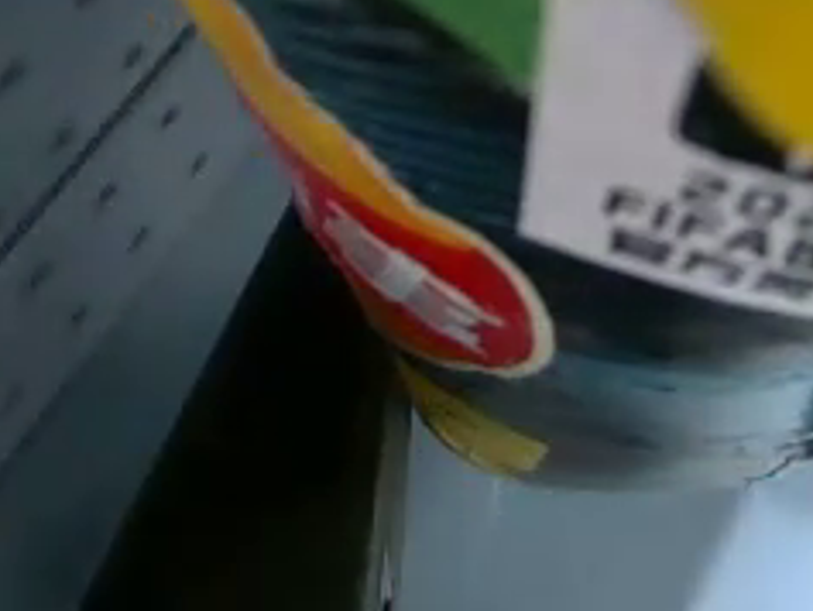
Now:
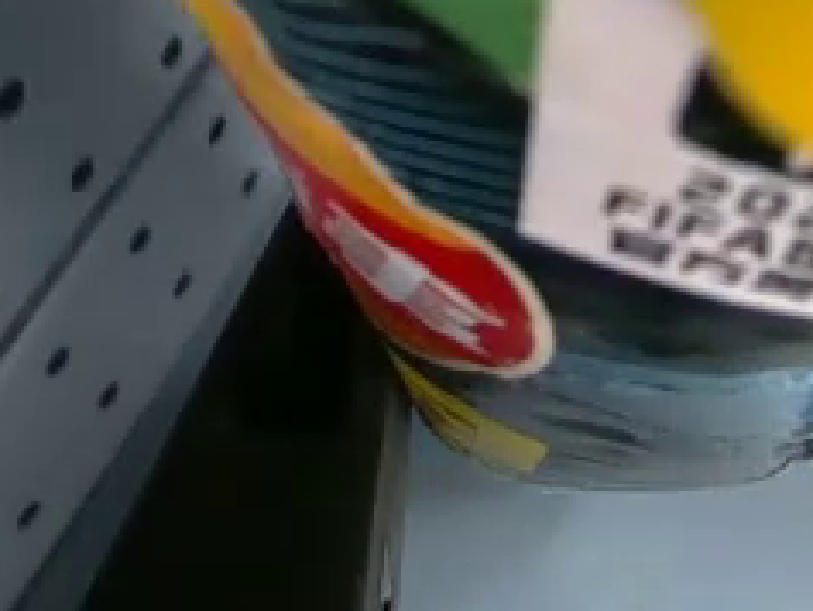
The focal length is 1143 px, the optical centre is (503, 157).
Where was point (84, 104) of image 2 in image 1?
[135, 11]
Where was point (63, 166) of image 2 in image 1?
[119, 52]
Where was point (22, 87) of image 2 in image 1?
out of view
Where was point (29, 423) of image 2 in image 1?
[84, 240]
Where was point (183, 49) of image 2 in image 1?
out of view
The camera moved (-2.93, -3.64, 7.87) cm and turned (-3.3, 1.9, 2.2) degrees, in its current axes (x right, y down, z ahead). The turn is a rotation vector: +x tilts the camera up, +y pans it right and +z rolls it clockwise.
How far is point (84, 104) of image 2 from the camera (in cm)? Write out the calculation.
In image 1: (135, 11)
Lens distortion: small
With the camera's turn undone = (135, 11) rotated by (3.3, -1.9, -2.2) degrees = (82, -43)
Shift in y = -43 - 104 = -147 px
Pixels from centre = -43 - 157 = -200 px
Depth = (focal length × move down - pixels from centre × move ahead) / shift = (1143 × (-3.64) - (-200) × 7.87) / (-147) = (-4160.52 - (-1574)) / (-147) = -2586.52 / (-147) = 17.6 cm
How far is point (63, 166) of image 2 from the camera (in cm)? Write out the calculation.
In image 1: (119, 52)
Lens distortion: small
With the camera's turn undone = (119, 52) rotated by (3.3, -1.9, -2.2) degrees = (68, -1)
Shift in y = -1 - 166 = -167 px
Pixels from centre = -1 - 157 = -158 px
Depth = (focal length × move down - pixels from centre × move ahead) / shift = (1143 × (-3.64) - (-158) × 7.87) / (-167) = (-4160.52 - (-1243.46)) / (-167) = -2917.06 / (-167) = 17.5 cm
